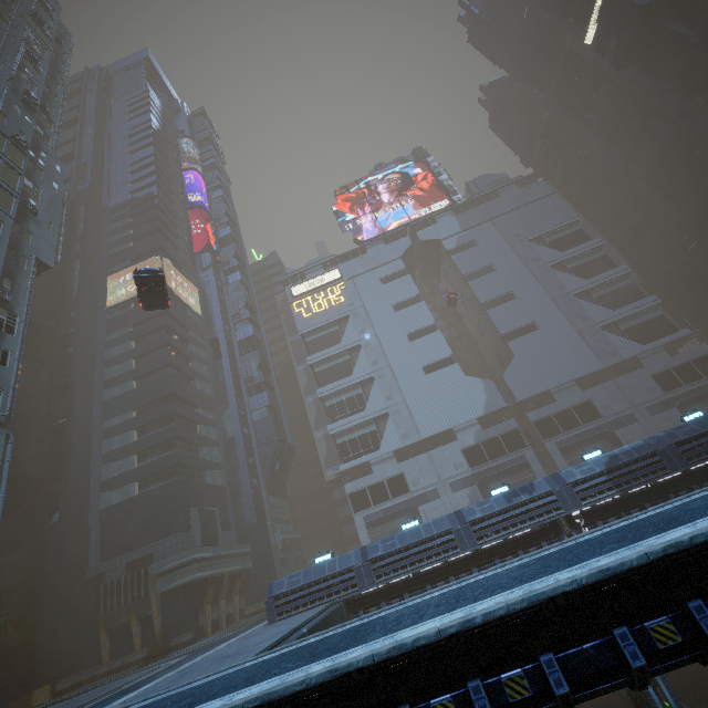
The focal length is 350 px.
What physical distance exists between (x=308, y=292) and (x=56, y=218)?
35.5m

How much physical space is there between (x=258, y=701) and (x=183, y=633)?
2967cm

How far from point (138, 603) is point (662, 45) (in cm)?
7957

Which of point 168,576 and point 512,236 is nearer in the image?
point 168,576

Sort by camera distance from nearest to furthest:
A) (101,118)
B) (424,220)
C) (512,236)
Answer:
(512,236), (424,220), (101,118)

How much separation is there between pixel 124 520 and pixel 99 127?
235ft

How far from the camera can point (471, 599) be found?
7559 mm

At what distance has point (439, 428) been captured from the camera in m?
47.8

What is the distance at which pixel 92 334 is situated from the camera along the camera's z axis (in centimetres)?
4394

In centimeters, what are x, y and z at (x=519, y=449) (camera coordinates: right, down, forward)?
(2073, 1200, 4438)

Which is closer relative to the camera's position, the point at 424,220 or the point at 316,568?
the point at 316,568

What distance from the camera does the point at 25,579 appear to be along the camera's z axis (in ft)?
97.0

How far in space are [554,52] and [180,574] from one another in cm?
8867

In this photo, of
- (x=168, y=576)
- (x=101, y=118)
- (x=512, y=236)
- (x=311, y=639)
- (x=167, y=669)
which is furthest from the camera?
(x=101, y=118)

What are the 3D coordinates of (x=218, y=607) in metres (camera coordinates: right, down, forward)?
(-12.36, 23.15, 32.28)

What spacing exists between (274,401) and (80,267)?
31573 millimetres

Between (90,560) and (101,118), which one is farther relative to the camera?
(101,118)

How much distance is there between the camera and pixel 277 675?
7.39m

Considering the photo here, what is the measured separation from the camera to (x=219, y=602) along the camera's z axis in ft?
106

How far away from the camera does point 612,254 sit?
56.5 m

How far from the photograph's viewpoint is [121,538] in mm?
33094

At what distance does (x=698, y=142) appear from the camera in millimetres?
43531

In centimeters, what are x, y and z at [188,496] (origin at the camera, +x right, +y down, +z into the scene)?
(-1623, 1395, 3475)
